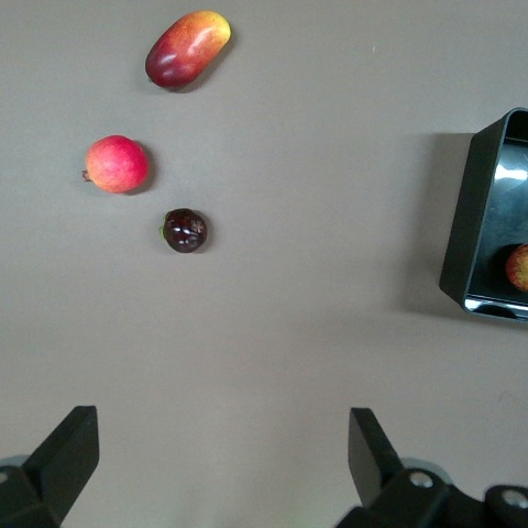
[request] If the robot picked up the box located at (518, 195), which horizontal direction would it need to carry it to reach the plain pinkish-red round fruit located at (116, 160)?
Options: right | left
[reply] left
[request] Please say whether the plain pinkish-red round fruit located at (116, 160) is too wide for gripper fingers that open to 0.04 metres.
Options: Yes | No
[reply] Yes
